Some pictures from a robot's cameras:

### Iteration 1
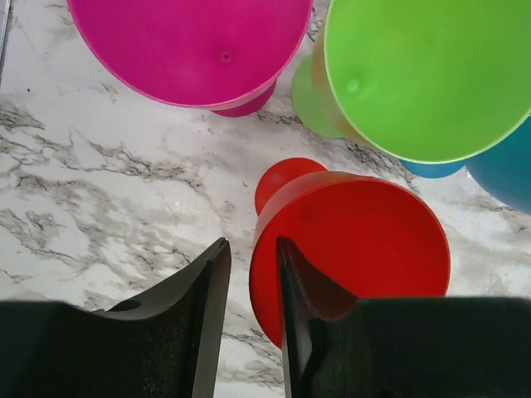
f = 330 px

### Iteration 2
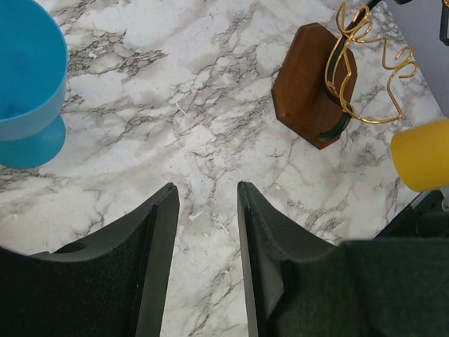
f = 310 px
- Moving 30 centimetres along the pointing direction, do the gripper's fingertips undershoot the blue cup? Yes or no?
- no
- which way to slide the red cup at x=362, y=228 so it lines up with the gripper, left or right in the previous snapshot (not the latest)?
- left
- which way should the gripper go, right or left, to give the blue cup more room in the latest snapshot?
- right
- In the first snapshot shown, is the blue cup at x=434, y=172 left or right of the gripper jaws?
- right
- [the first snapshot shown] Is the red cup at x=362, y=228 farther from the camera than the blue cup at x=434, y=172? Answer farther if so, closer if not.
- closer
